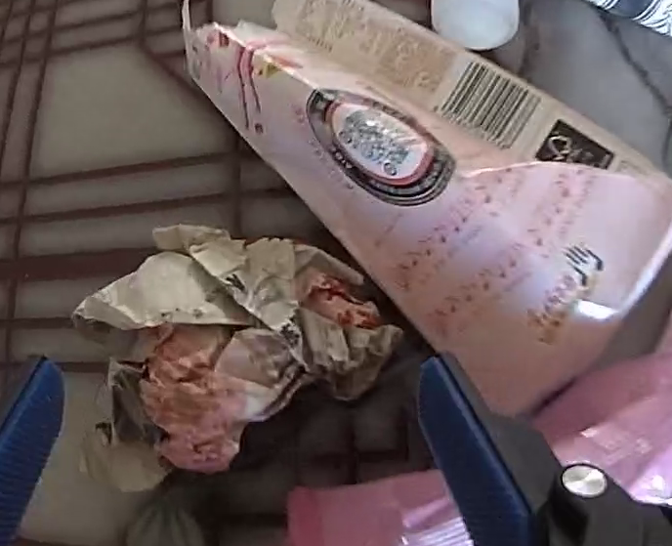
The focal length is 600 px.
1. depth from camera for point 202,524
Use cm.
About 17.5 centimeters.
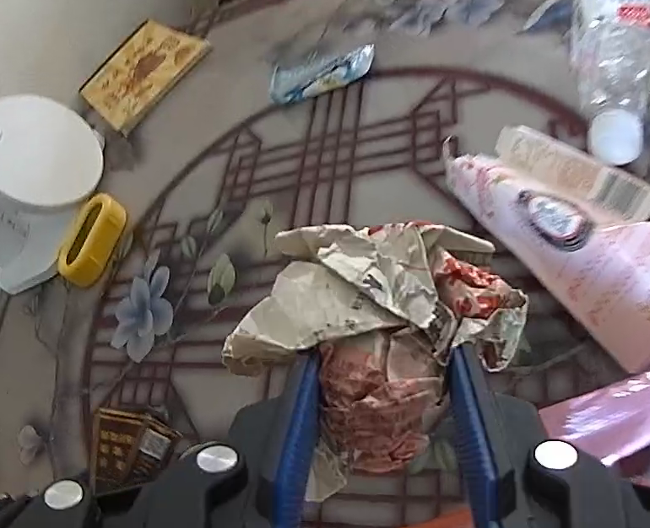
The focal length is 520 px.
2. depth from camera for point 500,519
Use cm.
About 6.8 centimeters.
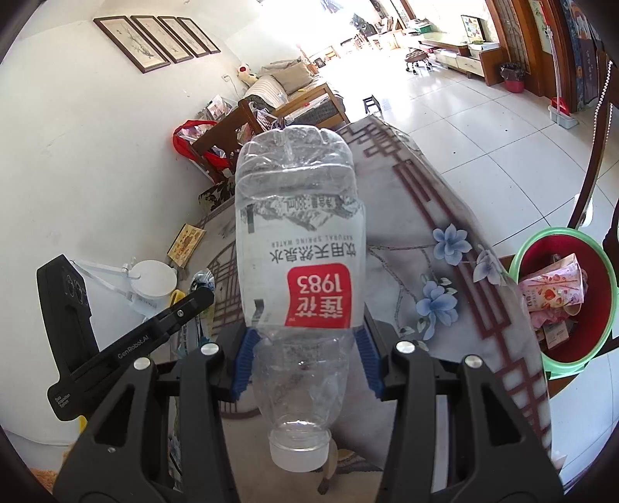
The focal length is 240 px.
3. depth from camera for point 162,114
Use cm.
About 107.1 centimeters.
